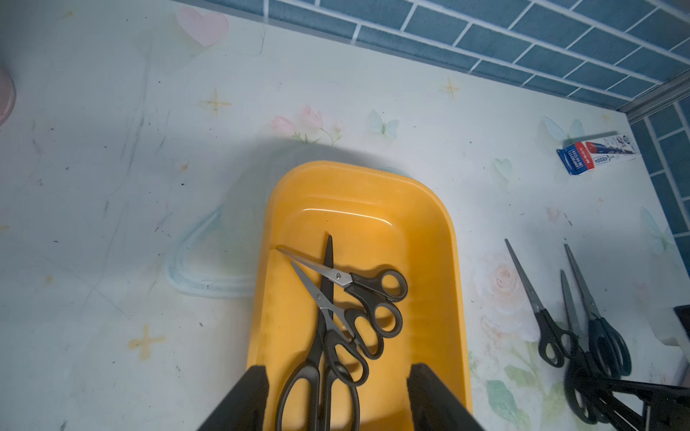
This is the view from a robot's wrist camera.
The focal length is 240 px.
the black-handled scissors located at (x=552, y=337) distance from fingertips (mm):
337
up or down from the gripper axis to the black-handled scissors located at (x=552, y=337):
down
